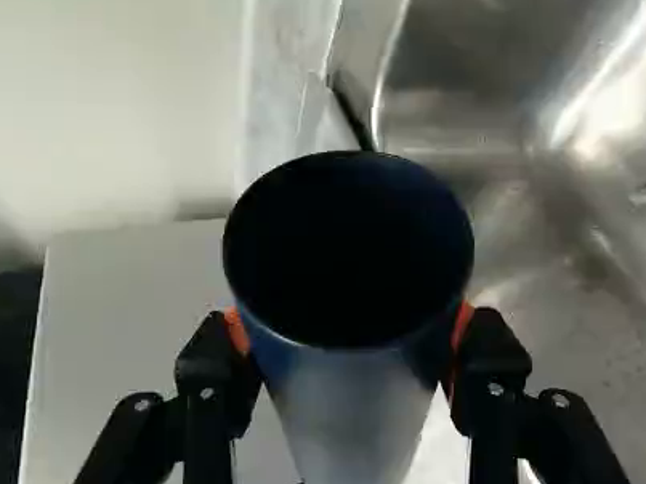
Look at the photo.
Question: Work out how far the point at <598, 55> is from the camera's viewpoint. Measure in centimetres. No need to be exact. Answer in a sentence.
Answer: Looking through the camera, the point at <598, 55> is about 32 centimetres away.

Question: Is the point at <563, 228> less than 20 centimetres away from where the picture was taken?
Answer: No.

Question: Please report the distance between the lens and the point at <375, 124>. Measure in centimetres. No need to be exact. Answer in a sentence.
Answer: Seen from the camera, the point at <375, 124> lies at a depth of 36 centimetres.

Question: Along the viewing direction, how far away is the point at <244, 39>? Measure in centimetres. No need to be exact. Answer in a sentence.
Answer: Measured from the camera, the point at <244, 39> is 41 centimetres away.

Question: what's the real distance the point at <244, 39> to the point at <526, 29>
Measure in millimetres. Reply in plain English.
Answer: Straight-line distance, the point at <244, 39> to the point at <526, 29>: 283 millimetres.

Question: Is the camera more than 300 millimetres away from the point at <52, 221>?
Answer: Yes.

